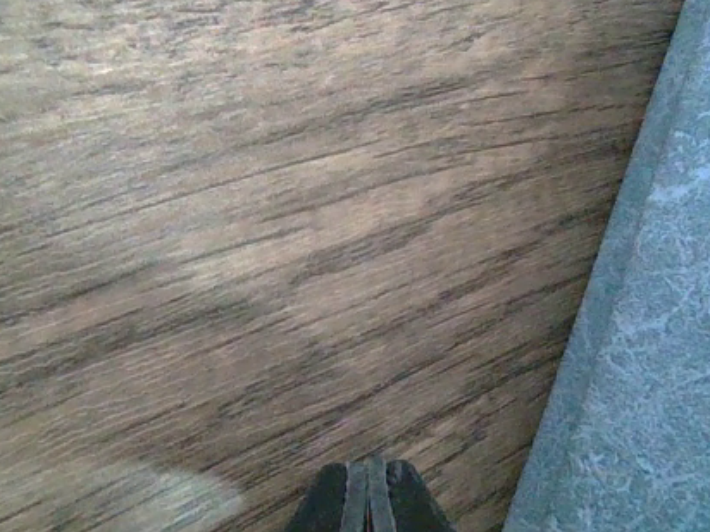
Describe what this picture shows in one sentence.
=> A close view of a brown wood-grain surface with a mottled blue-grey object or material along the right side and dark gripper tips at the bottom edge.
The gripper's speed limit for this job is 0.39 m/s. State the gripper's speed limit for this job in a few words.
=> 0.39 m/s
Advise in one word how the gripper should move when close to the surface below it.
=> Slowly
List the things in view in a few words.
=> Wood-grain surface, blue-grey mottled material, gripper tips
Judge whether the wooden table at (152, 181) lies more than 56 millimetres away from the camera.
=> yes
